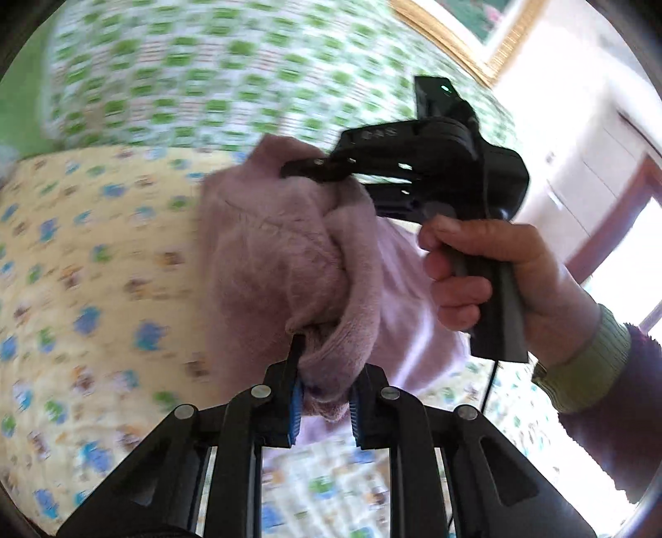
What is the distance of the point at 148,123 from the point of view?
0.287 metres

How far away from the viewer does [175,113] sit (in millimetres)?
297

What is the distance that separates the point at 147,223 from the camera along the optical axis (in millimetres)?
226

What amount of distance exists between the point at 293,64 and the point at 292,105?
0.078 meters

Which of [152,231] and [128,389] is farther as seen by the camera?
[152,231]

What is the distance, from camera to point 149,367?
5.87 inches

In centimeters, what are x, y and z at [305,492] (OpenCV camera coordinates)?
(-1.8, 18.8, 16.5)

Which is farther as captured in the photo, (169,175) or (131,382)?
(169,175)

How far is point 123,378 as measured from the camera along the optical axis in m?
0.131

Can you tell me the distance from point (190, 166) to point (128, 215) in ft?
0.480

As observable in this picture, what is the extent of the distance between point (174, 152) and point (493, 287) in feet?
1.471

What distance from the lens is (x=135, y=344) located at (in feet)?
0.498

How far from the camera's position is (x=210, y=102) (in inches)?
12.08

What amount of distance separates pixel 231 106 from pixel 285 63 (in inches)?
4.41

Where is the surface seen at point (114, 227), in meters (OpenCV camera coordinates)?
(-0.232, -0.056, 0.204)

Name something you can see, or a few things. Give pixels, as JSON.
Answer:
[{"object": "yellow patterned bedsheet", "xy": [95, 269]}, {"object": "small fuzzy pink knit garment", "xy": [272, 248]}]

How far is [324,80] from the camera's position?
0.337 m

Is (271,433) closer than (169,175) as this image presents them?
Yes
